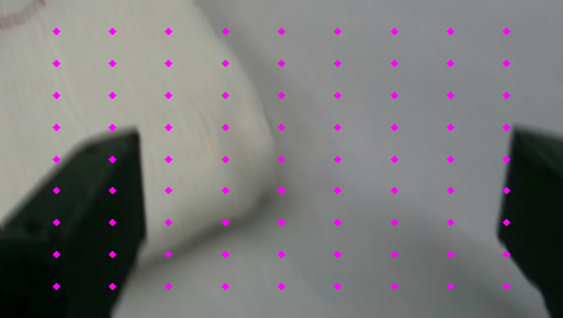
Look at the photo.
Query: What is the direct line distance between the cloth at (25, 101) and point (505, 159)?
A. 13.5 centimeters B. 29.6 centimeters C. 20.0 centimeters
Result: A
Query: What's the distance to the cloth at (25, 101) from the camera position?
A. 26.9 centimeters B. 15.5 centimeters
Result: B
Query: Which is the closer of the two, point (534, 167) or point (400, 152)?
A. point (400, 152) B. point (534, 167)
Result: B
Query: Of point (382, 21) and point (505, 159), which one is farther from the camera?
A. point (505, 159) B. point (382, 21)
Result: B
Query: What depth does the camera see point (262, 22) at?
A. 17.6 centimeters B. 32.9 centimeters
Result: A
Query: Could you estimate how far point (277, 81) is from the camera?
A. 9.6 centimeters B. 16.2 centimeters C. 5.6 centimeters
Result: B
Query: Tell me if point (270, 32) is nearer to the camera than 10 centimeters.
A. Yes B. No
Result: B
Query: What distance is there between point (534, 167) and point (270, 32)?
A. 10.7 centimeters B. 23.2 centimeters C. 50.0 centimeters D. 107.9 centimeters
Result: A
